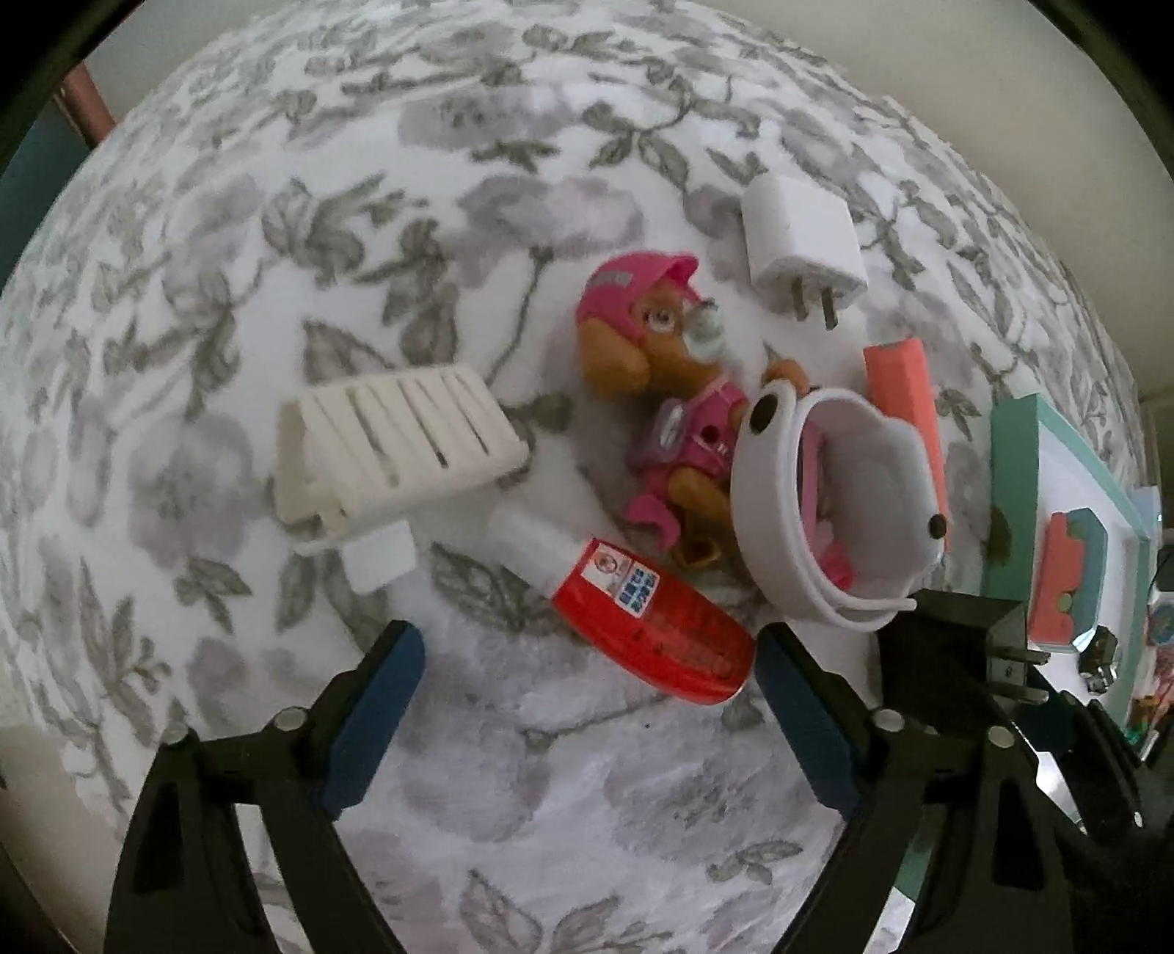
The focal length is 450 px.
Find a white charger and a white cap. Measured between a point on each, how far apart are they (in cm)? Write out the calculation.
White charger: at (800, 233), depth ≈ 11.5 cm
White cap: at (527, 544), depth ≈ 11.0 cm
Difference in the image plane ≈ 12.9 cm
Depth difference = 11.5 − 11.0 = 0.5 cm
Distance = √(difference in the image plane² + depth difference²) = √(12.9² + 0.5²) = 12.9 cm
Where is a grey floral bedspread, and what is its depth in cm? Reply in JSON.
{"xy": [360, 183], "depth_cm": 12.9}
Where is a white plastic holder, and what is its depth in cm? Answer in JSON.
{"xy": [890, 528], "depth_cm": 9.2}
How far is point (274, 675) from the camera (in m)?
0.107
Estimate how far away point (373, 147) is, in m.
0.131
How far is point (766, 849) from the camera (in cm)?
11.5
